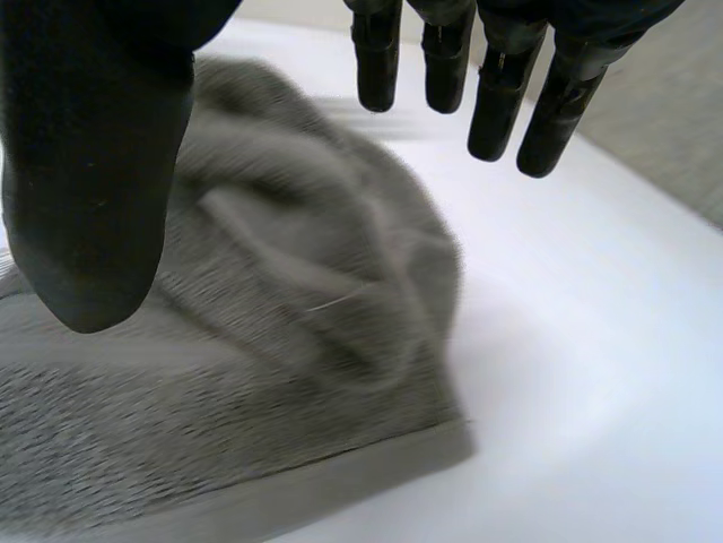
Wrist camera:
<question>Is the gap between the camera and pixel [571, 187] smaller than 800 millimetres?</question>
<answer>yep</answer>
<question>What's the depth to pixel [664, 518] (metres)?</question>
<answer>0.230</answer>
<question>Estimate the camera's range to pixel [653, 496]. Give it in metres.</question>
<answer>0.239</answer>
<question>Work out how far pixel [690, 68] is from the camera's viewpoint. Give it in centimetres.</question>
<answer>57.0</answer>
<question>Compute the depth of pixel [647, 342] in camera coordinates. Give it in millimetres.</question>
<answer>338</answer>
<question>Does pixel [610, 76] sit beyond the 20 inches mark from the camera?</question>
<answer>yep</answer>
